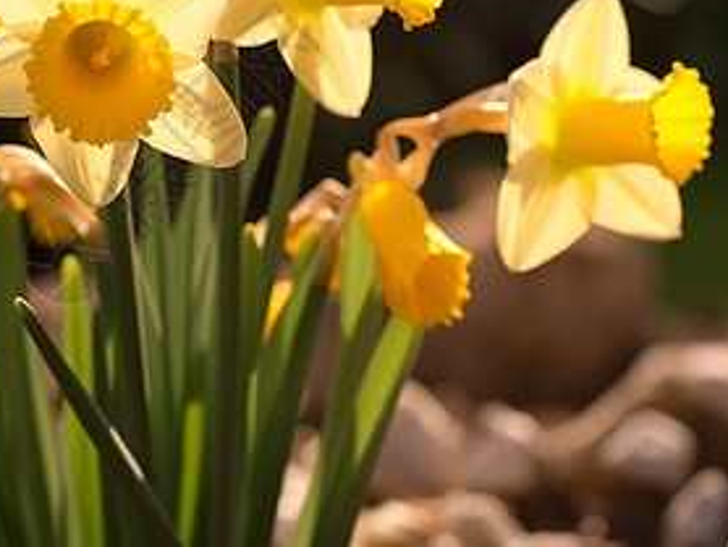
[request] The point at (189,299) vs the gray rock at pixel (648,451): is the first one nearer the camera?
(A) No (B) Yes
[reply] B
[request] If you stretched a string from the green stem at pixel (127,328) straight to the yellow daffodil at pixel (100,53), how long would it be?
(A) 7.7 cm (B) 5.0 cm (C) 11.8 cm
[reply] A
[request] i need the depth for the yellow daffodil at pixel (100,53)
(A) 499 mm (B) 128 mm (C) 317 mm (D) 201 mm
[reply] A
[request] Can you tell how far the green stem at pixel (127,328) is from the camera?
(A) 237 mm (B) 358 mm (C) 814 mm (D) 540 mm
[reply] D
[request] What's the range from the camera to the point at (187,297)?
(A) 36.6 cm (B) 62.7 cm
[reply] B
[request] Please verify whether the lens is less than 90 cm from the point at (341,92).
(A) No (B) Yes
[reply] B
